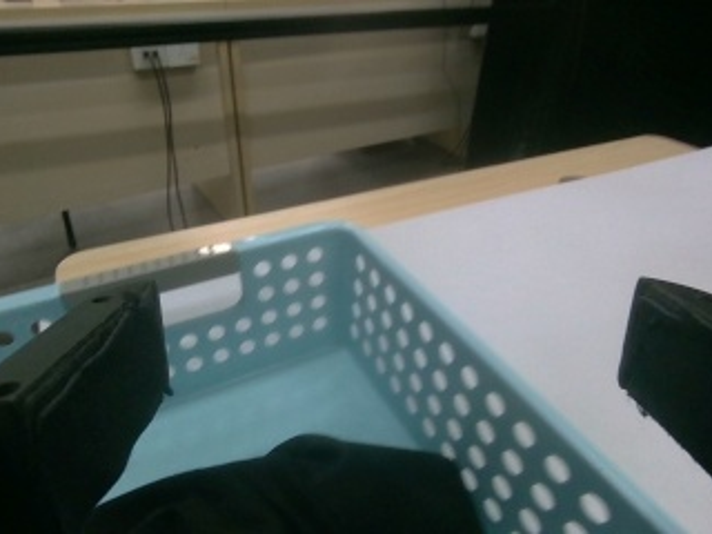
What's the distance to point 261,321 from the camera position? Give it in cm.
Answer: 27 cm
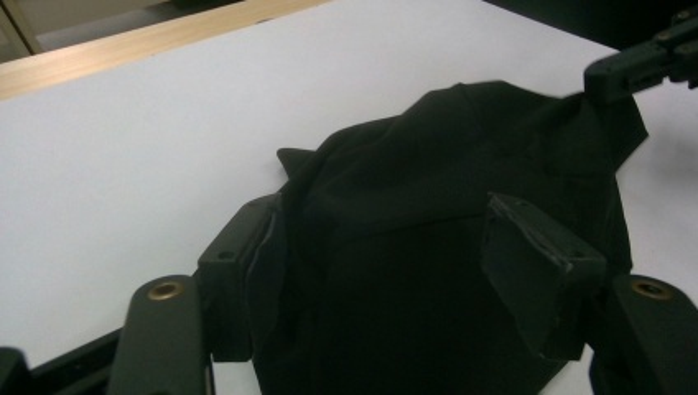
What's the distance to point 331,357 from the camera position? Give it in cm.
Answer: 14 cm
